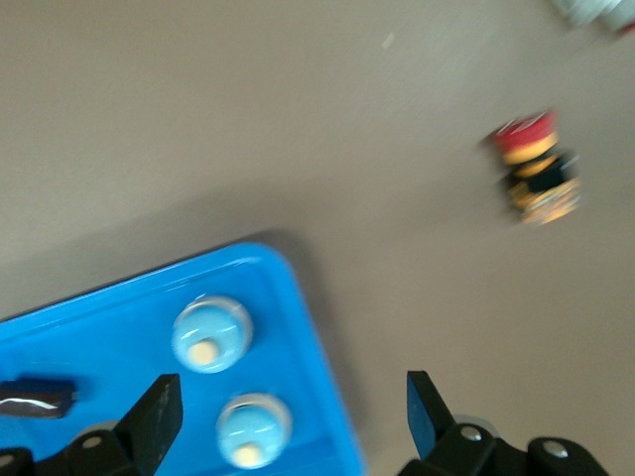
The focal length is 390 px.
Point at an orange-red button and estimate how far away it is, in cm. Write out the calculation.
Pixel: (535, 169)
Opposite edges: (515, 120), (559, 217)
Apparent size = √((559 − 515)² + (217 − 120)²) = 107 px
Real size ≈ 8.2 cm
Distance from the camera = focal length × real size ÷ apparent size = 390 × 8.2 ÷ 107 = 29.9 cm
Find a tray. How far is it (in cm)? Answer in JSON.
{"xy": [309, 327], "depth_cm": 31.1}
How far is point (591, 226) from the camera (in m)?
0.320
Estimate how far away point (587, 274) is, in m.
0.331
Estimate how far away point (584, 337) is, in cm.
34.6
